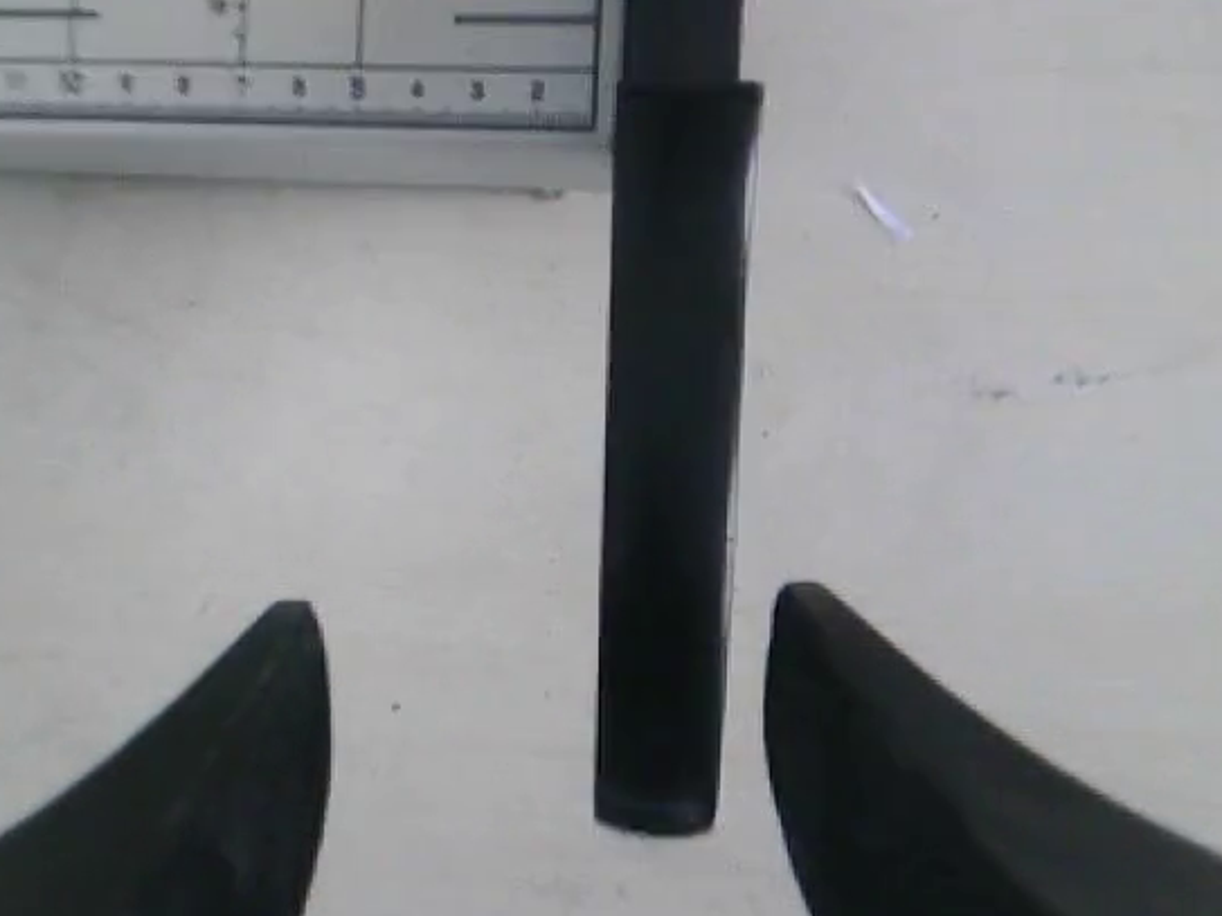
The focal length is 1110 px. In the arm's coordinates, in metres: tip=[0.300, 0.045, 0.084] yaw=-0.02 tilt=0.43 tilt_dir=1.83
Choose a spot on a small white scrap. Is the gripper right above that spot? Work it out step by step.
Small white scrap: pixel (896, 228)
Going straight down, the gripper lands at: (590, 560)
Gap right in the image ≈ 0.058 m
Gap up in the image ≈ 0.066 m
Image right, in the arm's axes = (cos(yaw), sin(yaw)) = (cos(-0.02), sin(-0.02)) = (1.000, -0.020)
Image up, in the arm's axes = (-sin(yaw), cos(yaw)) = (0.020, 1.000)
Move = gap right * image right + gap up * image up = 0.058 * (1.000, -0.020) + 0.066 * (0.020, 1.000) = (0.059, 0.065) m
New position = tip + move = (0.300, 0.045) + (0.059, 0.065) = (0.359, 0.110) m
Distance to move = sqrt(0.059^2 + 0.065^2) = 0.088 m
Lined up (within 0.02 m)? 0.088 >= 0.02, so no
